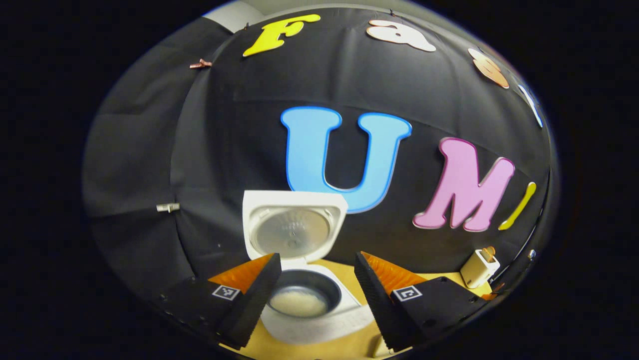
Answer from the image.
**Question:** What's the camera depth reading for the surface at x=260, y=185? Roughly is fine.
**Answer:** 0.50 meters

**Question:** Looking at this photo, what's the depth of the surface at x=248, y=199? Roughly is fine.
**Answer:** 0.28 meters

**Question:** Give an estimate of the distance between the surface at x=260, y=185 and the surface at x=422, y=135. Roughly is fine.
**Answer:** 0.50 meters

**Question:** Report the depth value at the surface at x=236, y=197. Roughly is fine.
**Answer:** 0.56 meters

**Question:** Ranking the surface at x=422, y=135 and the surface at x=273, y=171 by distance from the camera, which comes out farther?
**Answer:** The surface at x=273, y=171

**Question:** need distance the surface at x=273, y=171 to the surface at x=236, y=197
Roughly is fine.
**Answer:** 0.23 meters

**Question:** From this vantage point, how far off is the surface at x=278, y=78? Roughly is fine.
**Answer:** 0.37 meters

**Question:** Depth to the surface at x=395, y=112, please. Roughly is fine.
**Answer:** 0.32 meters

